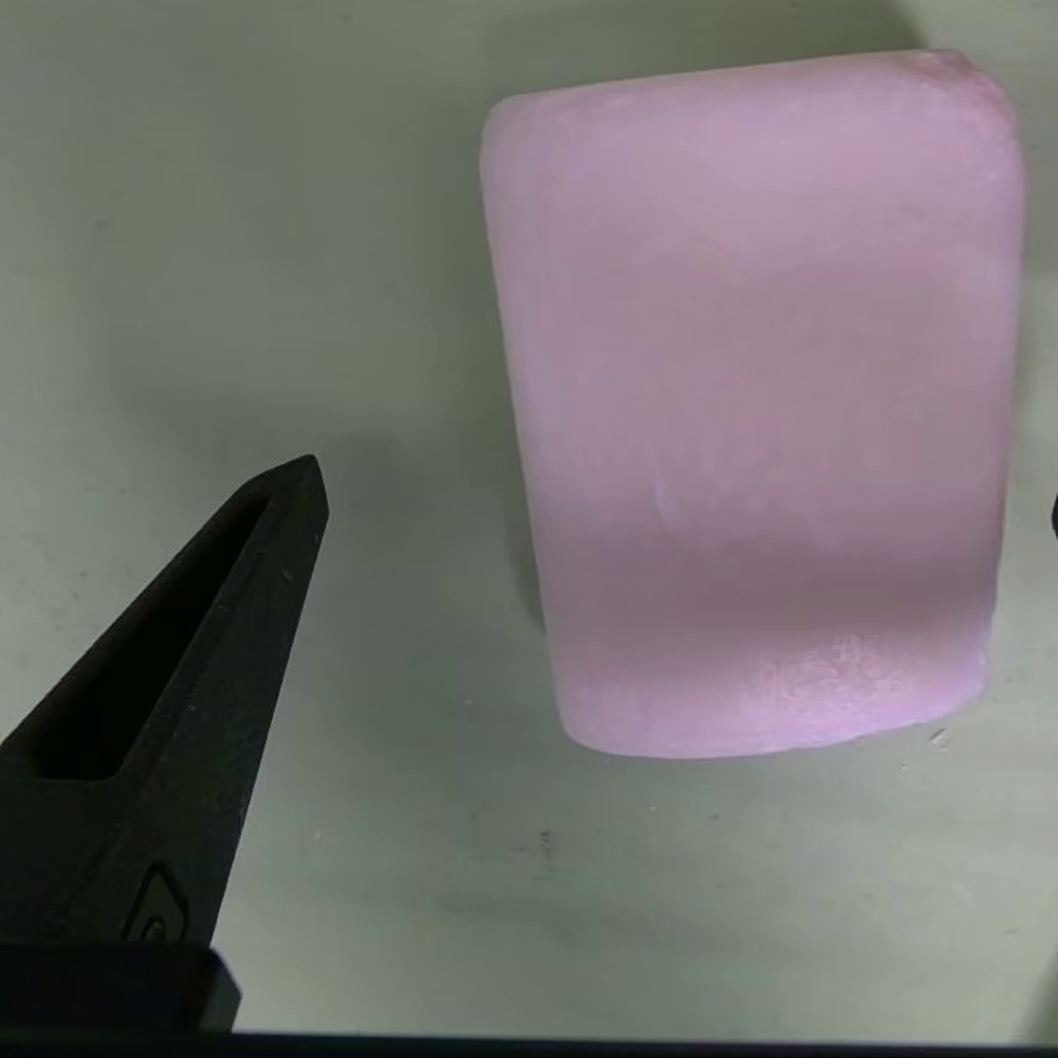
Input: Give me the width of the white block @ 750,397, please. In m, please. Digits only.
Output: 0.058
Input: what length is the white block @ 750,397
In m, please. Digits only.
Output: 0.085
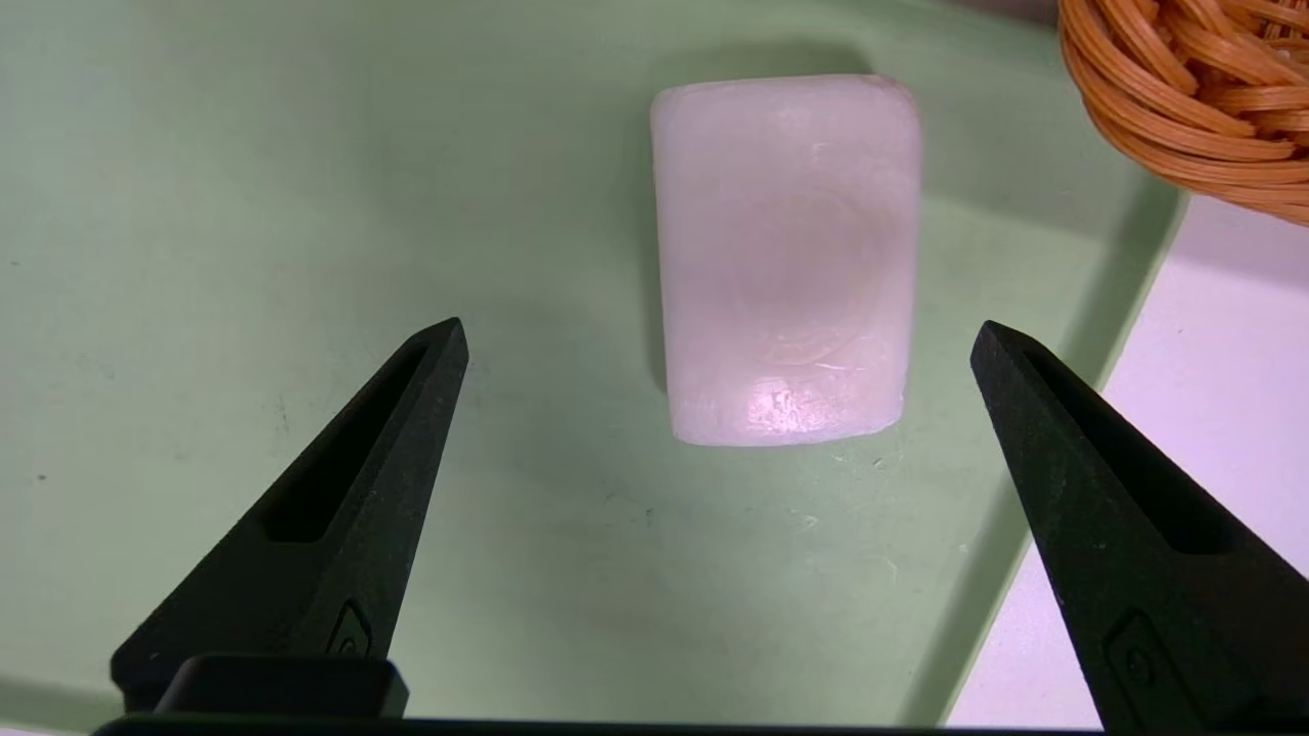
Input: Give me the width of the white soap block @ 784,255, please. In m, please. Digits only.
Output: 0.058
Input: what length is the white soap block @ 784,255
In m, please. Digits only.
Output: 0.085
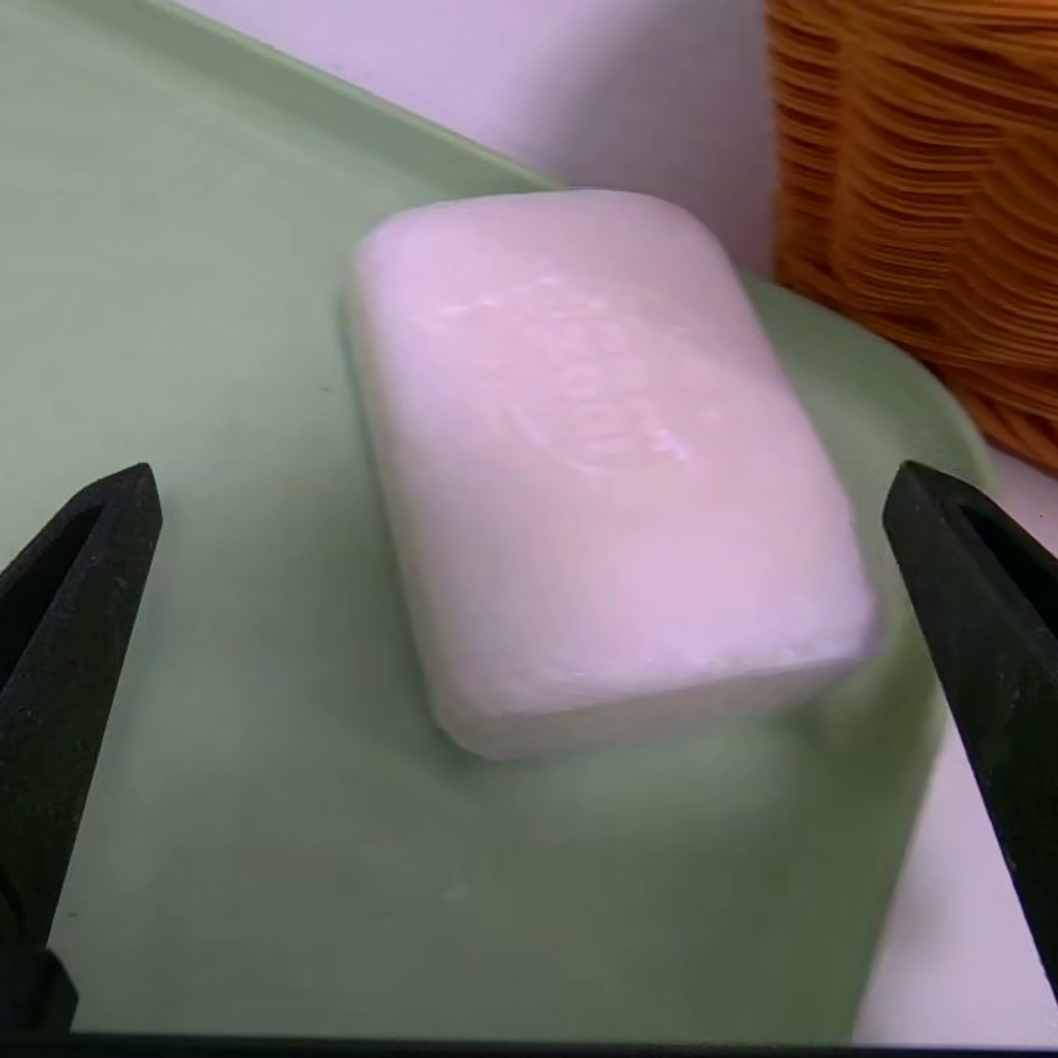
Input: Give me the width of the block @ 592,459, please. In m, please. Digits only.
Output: 0.060
